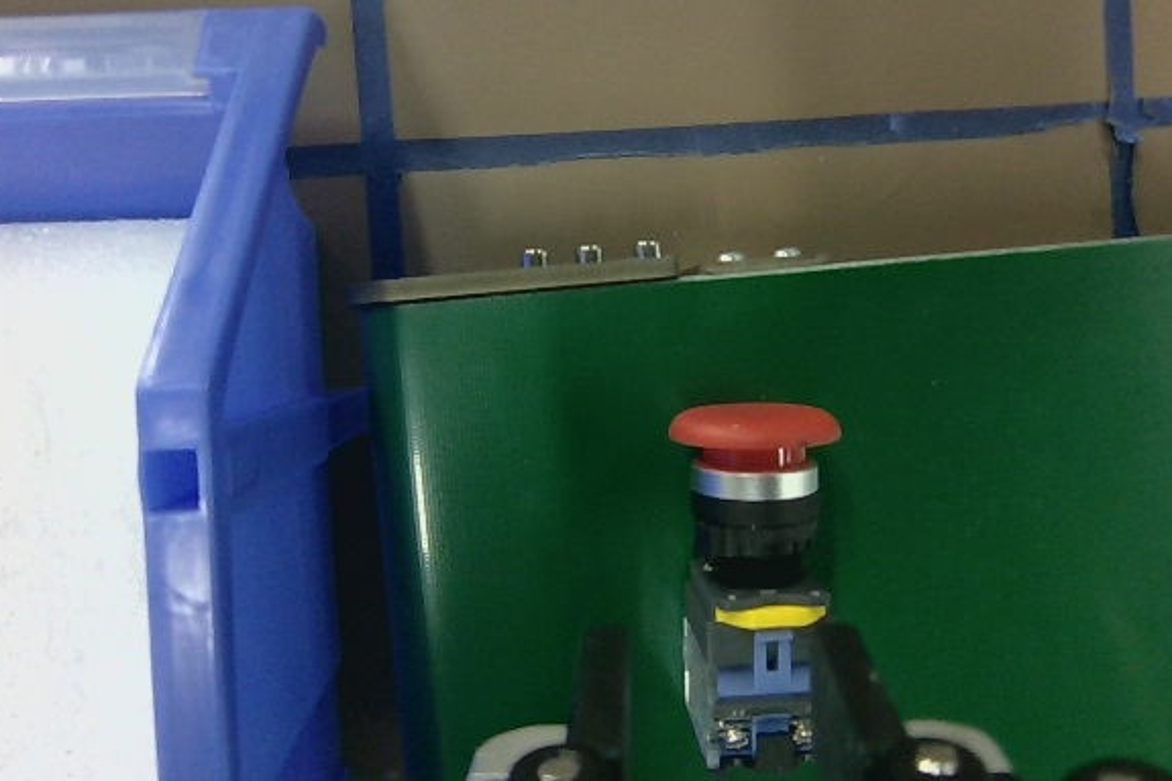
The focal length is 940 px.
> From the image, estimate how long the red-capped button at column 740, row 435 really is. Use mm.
Best guess, 40 mm.
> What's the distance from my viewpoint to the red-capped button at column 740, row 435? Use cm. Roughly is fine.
Depth: 21 cm.
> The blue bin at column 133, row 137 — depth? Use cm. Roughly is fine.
The depth is 23 cm.
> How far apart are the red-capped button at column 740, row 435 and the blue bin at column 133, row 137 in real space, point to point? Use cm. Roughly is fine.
Estimated: 16 cm.
